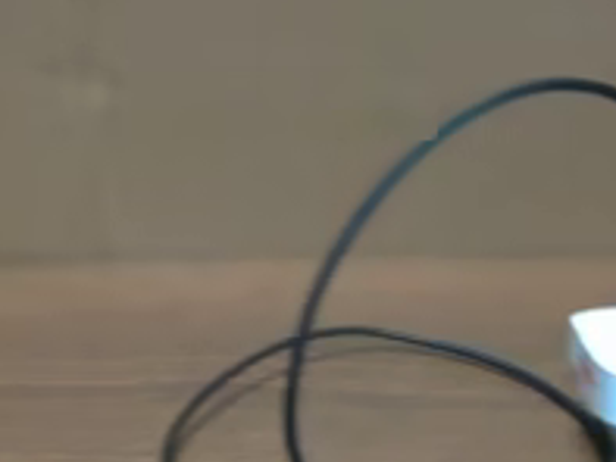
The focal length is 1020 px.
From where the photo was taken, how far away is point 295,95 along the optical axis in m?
0.604

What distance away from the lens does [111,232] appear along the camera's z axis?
645 millimetres

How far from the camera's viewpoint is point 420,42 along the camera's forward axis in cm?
58.7

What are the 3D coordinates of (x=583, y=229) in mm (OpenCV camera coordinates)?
(163, 0, 621)

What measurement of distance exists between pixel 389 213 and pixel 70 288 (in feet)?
0.651

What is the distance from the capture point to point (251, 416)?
468 millimetres

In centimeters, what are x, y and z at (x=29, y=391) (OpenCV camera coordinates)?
(-13.9, 8.1, 49.5)

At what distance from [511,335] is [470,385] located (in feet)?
0.186

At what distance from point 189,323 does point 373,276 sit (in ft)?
0.387

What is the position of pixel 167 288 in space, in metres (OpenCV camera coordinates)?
(-0.084, 0.035, 0.600)

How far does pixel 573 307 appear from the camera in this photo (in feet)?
1.840

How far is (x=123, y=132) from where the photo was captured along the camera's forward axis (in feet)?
2.032

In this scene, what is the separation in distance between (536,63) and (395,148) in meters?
0.091

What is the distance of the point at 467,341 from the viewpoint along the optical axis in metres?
0.530

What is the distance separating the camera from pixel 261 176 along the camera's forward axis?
624 mm

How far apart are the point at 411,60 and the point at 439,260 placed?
4.78 inches

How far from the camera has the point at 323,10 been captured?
1.915 feet
